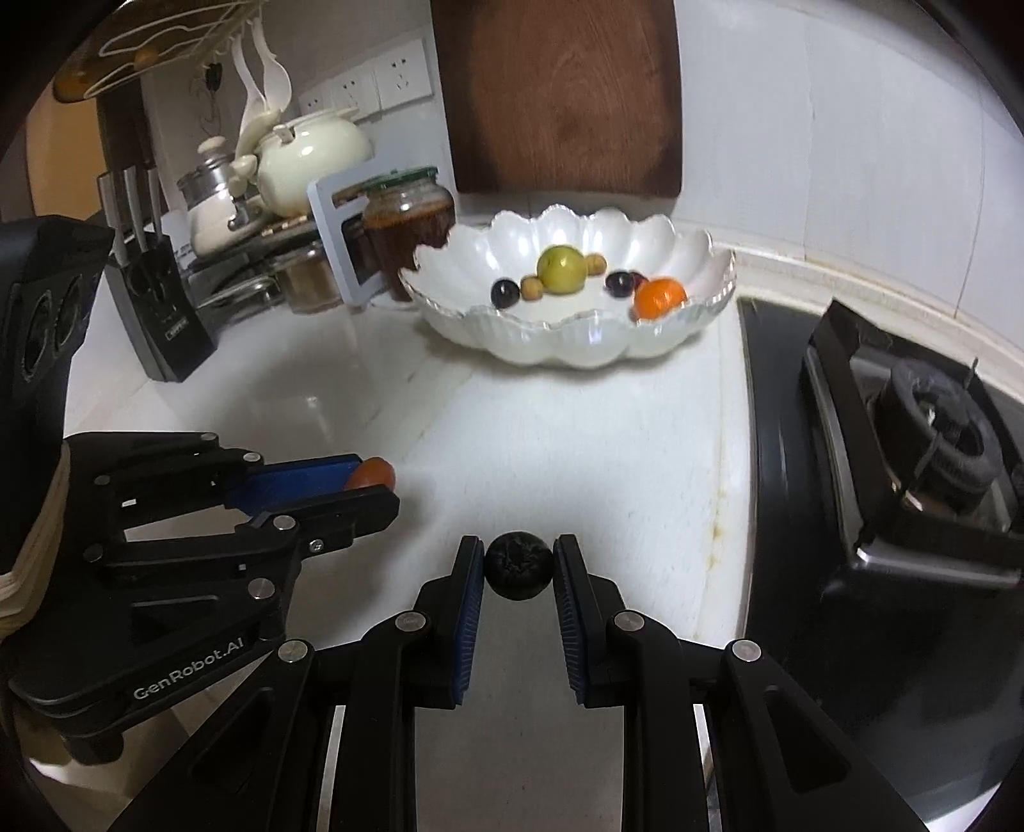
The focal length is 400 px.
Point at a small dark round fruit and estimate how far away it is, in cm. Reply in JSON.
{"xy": [517, 566], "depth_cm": 11.5}
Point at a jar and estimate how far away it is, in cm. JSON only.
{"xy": [409, 224], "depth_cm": 34.4}
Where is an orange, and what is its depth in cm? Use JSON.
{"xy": [660, 297], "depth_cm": 27.9}
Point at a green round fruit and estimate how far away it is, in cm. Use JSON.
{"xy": [562, 271], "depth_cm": 33.6}
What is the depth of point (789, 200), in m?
0.291
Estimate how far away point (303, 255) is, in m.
0.382
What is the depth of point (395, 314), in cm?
40.3
